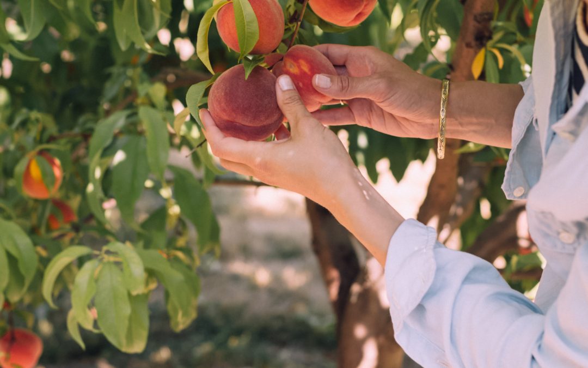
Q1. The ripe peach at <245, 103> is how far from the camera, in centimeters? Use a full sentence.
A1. Seen from the camera, the ripe peach at <245, 103> lies at a depth of 85.1 cm.

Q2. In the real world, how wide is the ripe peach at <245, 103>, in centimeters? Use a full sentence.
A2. A grasp on the ripe peach at <245, 103> requires a jaw opening of about 6.9 cm.

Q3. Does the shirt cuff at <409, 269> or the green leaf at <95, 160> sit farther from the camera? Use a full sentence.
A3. For the shirt cuff at <409, 269> versus the green leaf at <95, 160>, the deeper object is the green leaf.

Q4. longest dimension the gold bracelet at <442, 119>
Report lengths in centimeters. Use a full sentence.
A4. The real-world length of the gold bracelet at <442, 119> comes to approximately 8.1 cm.

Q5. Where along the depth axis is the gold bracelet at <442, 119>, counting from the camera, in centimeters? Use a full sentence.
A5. The distance from the camera to the gold bracelet at <442, 119> is 97.1 cm.

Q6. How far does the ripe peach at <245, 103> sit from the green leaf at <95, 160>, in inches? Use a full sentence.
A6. The distance separating the green leaf at <95, 160> and the ripe peach at <245, 103> is roughly 12.8 in.

